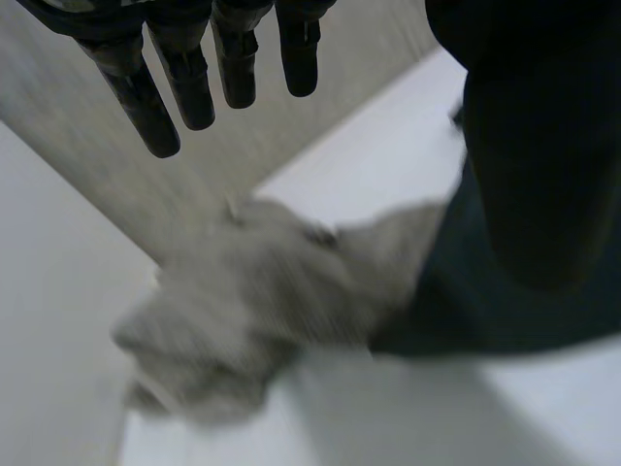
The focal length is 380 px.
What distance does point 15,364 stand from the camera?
29.9 centimetres

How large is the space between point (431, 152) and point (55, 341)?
39.5 cm

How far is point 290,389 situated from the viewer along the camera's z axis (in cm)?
25.1

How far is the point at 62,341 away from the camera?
0.35 meters

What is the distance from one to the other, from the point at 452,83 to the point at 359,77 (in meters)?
0.19

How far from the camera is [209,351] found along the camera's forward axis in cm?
24.4

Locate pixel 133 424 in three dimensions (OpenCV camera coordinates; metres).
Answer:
(-0.156, 0.165, 0.331)

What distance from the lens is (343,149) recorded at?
53.2 centimetres

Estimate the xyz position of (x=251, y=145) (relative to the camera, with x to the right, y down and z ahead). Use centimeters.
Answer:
(-9.7, -14.8, 62.0)

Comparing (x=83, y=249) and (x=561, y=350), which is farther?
(x=83, y=249)

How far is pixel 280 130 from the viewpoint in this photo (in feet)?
2.04

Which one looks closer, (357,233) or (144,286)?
(357,233)

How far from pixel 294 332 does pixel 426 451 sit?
0.10 m

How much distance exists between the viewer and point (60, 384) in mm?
319

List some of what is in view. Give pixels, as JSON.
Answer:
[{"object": "navy garment", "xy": [504, 312]}]

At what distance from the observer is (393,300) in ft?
0.79

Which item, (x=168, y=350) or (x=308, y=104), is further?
(x=308, y=104)
